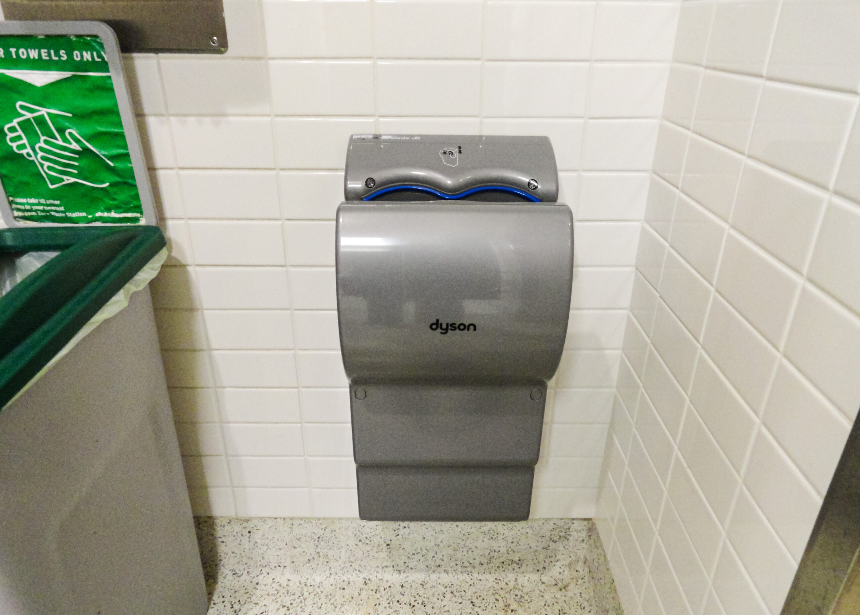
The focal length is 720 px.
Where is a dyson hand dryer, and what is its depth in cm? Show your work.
Location: (450, 320)
Opposite edges: (444, 519), (458, 137)
Apparent span = √((458 - 444)² + (519 - 137)²) = 382 px
Real span ≈ 57.0 cm
Depth = focal length · real span / apparent span = 720 · 57.0 / 382 = 107.4 cm
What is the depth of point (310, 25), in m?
1.176
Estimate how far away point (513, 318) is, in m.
1.007
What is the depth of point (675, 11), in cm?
117.8
